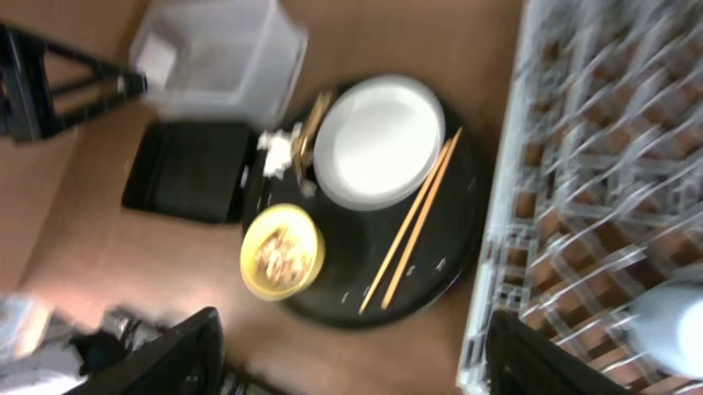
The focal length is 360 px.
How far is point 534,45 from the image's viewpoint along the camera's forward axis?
1.275 ft

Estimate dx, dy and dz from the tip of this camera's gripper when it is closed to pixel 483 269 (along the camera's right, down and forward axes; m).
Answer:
(0.121, 0.031, 0.223)

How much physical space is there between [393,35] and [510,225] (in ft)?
1.136

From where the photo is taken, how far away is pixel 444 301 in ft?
1.378

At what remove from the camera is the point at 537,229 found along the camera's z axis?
0.388 m

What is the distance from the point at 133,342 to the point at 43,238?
0.457 m

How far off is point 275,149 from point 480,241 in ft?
1.077

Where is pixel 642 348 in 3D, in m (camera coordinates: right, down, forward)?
(0.267, 0.138, 0.321)

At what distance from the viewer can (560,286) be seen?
1.209ft

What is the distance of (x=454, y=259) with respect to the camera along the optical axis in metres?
0.425

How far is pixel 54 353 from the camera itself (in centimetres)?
40.6

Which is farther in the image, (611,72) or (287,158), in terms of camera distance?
(287,158)

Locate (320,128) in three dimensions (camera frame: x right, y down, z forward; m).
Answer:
(-0.042, -0.101, 0.537)

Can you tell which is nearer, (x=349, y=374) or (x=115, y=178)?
(x=349, y=374)

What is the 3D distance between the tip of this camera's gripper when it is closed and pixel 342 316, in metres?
0.389

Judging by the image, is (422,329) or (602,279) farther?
(422,329)

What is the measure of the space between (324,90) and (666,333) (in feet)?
1.623

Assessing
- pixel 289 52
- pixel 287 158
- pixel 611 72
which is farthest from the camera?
pixel 289 52

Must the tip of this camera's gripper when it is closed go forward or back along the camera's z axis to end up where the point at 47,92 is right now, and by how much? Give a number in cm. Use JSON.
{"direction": "forward", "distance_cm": 12.3}

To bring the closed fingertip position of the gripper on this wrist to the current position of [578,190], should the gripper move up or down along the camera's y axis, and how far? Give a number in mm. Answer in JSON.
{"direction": "up", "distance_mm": 41}

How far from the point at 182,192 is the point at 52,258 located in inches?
15.68

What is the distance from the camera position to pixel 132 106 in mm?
803

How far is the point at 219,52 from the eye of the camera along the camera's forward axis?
0.722 m

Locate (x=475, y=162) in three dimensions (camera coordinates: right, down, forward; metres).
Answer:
(0.156, -0.041, 0.440)

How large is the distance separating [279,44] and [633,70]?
472mm

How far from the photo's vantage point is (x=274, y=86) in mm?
582

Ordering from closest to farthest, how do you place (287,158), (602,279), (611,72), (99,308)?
(602,279), (611,72), (287,158), (99,308)
